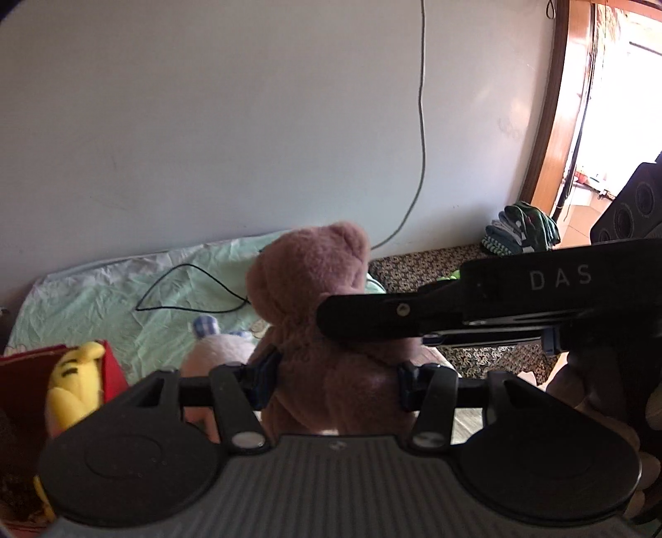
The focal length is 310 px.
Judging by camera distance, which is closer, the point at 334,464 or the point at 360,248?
the point at 334,464

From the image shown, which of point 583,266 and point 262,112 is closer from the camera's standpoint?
point 583,266

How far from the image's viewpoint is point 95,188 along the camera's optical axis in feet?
1.539

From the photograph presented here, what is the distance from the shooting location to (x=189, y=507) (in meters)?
0.038

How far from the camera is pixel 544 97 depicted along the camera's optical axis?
941mm

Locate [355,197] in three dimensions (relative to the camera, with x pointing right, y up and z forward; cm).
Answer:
(3.8, 21.1, 80.8)

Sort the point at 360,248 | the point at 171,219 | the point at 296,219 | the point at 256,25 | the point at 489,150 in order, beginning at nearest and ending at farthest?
the point at 360,248, the point at 256,25, the point at 171,219, the point at 296,219, the point at 489,150

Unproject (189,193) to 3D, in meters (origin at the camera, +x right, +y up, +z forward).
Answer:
(-0.327, 0.179, 0.591)

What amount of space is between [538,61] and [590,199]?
138.9 centimetres

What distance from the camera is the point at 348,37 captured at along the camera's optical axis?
54.9cm

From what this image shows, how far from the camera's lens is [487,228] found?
3.710ft

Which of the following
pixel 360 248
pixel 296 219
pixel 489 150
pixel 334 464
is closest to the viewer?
pixel 334 464

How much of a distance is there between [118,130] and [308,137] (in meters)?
0.424

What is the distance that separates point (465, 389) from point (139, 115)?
26.26 inches

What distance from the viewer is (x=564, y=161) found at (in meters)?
1.151

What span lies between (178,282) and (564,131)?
5.224 ft

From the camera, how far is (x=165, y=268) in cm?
56.3

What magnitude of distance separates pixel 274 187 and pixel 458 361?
590mm

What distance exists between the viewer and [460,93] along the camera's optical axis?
30.16 inches

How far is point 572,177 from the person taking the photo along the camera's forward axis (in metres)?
1.200

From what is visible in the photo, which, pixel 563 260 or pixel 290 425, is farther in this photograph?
pixel 290 425

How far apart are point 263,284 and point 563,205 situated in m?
1.730

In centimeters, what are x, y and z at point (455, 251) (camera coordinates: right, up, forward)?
(42.7, 9.3, 110.2)
